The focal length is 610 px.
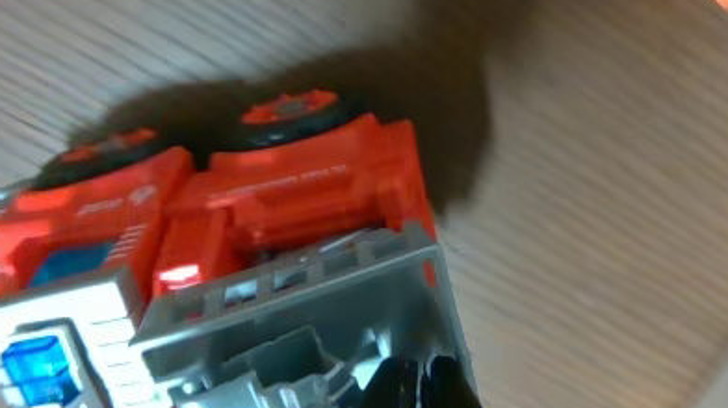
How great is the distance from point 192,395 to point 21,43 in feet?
0.336

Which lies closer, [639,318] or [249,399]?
[249,399]

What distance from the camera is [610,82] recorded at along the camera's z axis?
0.146 m

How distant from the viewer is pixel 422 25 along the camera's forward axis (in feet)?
0.469

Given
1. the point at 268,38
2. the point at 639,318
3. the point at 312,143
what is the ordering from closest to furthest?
1. the point at 312,143
2. the point at 268,38
3. the point at 639,318

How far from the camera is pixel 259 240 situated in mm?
118

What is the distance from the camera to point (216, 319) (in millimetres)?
97

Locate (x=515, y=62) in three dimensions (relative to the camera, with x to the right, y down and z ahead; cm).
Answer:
(3.8, -3.5, 14.5)

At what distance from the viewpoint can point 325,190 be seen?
11.8cm

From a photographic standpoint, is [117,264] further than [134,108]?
No

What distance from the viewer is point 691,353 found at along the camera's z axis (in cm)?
17.5

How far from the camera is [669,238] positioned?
0.529ft

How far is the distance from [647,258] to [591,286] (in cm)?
1.7

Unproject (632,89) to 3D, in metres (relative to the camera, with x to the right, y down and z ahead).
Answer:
(0.068, -0.029, 0.146)

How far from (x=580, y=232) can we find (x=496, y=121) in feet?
0.131

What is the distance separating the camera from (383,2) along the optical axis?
14.2 cm

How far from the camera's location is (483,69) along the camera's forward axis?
14.6 cm

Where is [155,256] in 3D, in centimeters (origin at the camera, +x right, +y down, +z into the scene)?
(-3.9, 1.0, 11.7)

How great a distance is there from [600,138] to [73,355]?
0.417 ft

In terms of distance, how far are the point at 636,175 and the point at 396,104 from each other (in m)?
0.066

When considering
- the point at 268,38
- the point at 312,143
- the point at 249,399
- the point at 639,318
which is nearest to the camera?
the point at 249,399

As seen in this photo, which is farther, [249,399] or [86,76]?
[86,76]

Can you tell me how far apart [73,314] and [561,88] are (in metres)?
0.117
